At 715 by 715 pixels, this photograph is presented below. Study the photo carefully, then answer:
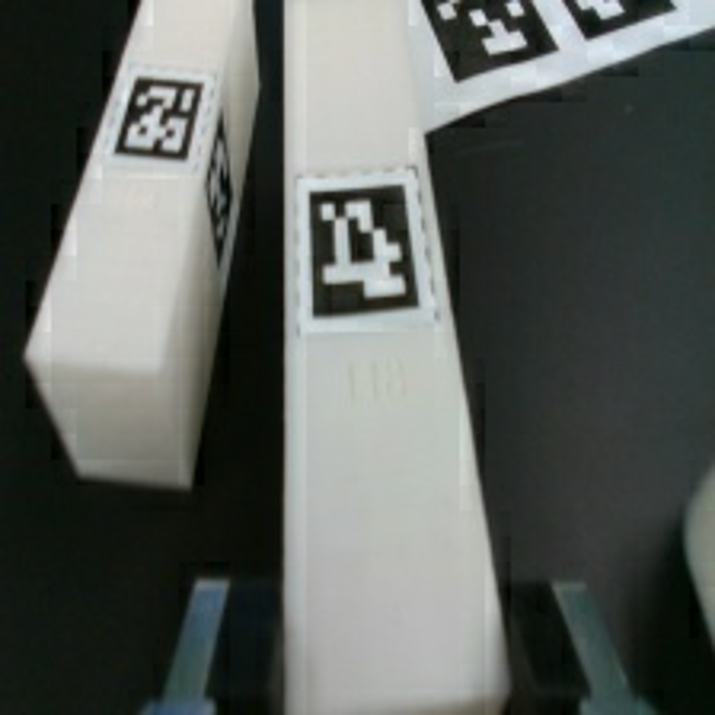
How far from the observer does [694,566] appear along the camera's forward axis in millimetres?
128

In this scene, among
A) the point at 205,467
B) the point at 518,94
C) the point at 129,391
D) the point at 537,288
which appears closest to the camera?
the point at 129,391

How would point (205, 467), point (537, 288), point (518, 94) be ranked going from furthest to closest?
point (518, 94) → point (537, 288) → point (205, 467)

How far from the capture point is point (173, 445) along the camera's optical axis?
0.416 feet

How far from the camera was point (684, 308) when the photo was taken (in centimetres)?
16.3

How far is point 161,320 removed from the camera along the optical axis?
11.7 cm

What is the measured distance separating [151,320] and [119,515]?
0.119 feet

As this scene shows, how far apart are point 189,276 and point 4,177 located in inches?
3.84

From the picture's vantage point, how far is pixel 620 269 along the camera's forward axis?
0.549ft

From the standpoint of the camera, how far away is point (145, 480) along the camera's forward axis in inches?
5.32

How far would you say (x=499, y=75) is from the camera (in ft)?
0.663

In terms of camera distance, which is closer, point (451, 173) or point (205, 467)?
point (205, 467)

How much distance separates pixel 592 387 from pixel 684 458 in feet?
0.086

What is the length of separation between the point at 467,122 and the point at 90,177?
0.128m

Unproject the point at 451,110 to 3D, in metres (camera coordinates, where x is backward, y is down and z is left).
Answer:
(-0.194, -0.052, -0.034)

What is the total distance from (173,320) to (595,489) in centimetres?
11.3

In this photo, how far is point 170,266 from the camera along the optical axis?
123 mm

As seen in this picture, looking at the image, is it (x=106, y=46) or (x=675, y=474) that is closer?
(x=675, y=474)

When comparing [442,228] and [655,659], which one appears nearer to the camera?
[655,659]

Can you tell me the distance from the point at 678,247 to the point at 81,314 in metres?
0.181

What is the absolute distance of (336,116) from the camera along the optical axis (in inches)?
4.66

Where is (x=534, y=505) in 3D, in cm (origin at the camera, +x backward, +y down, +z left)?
(-13.7, 2.3, -4.7)

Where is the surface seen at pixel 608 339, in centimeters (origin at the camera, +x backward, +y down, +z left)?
(-15.7, -0.2, -7.6)
